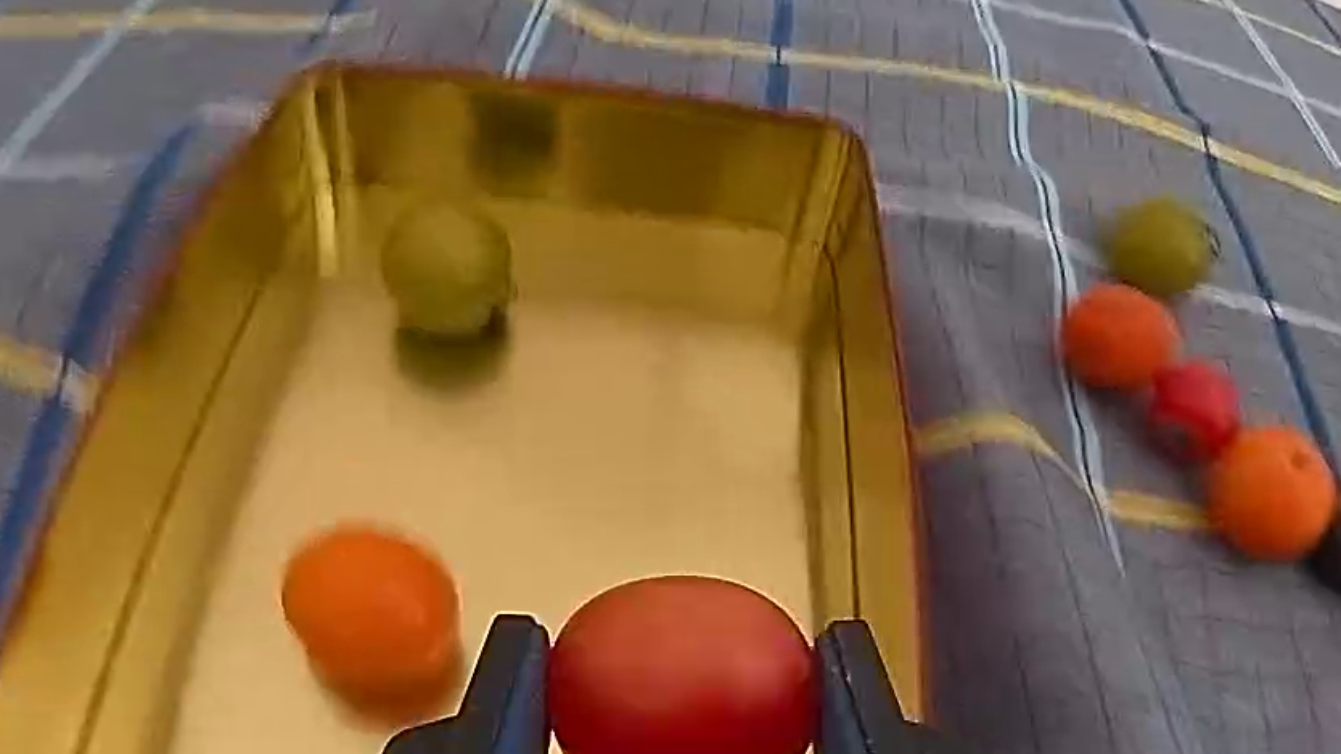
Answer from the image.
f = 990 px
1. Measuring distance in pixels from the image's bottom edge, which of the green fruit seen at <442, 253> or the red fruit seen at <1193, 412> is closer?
The red fruit.
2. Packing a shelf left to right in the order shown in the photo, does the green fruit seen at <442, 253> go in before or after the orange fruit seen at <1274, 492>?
Before.
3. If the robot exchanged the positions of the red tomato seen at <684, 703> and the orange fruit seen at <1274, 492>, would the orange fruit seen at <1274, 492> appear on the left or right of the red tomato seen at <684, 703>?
Left.
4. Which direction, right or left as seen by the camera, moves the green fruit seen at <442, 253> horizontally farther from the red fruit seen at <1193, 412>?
Left.
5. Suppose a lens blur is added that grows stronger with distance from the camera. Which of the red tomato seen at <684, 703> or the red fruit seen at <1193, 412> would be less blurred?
The red tomato.
